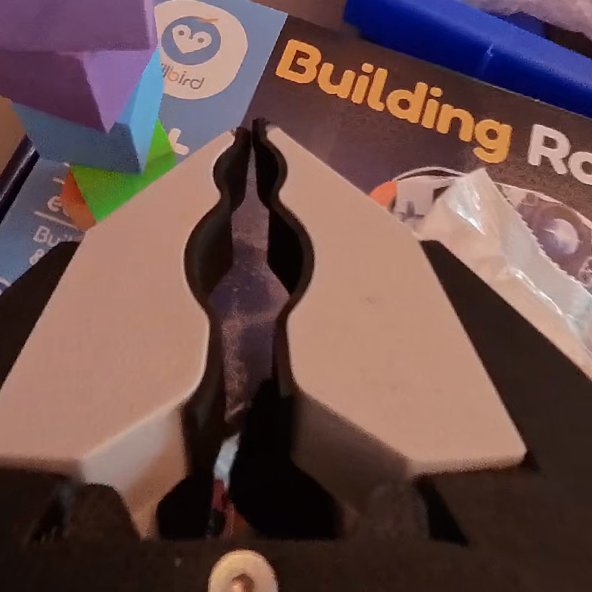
- For the spot at 320,575 and the spot at 492,6, whose distance to the camera is larger? Reply in plain English.
- I think the spot at 492,6.
- I want to know how far the spot at 70,437 is from the camera. [centimeters] Reply in plain English.
- 6.7 centimetres or so.
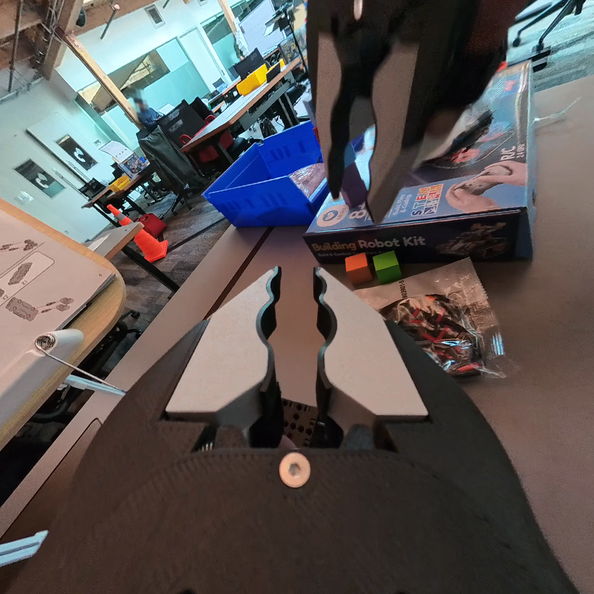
- For the spot at 286,505 and the spot at 522,383, whose distance to the camera is larger? Reply in plain English.
- I think the spot at 522,383.
- I want to know how far the spot at 322,330 is from the camera. [centimeters] Reply in plain English.
- 10.8 centimetres or so.
